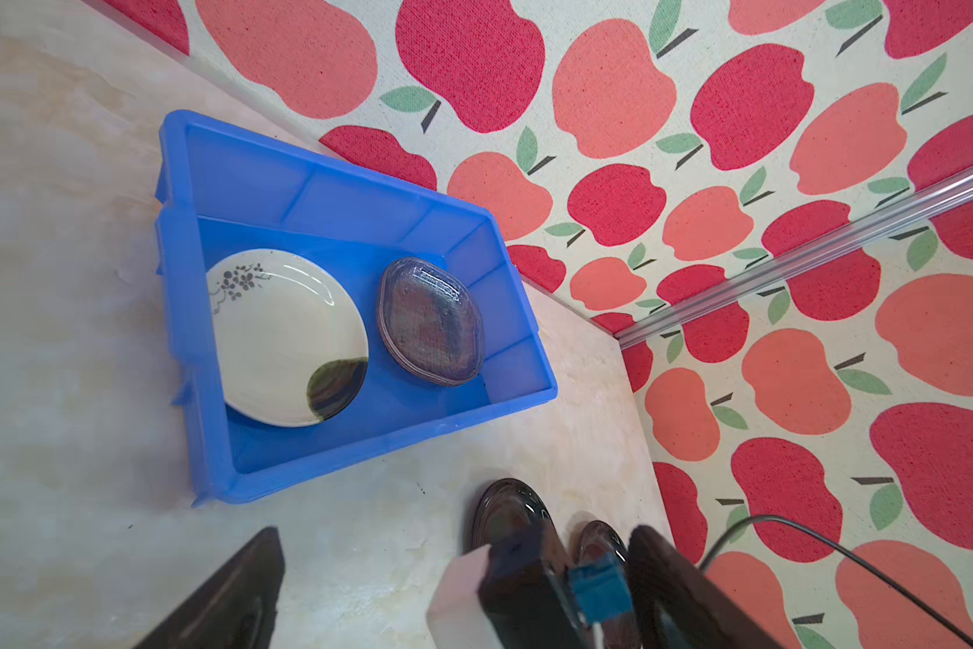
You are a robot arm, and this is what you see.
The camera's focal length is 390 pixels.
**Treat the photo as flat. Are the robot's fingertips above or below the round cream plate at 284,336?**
below

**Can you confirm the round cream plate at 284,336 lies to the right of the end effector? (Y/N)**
N

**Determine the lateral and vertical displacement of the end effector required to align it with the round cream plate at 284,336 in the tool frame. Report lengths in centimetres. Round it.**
left by 15 / down by 8

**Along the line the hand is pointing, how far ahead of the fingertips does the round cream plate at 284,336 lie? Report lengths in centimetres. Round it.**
24

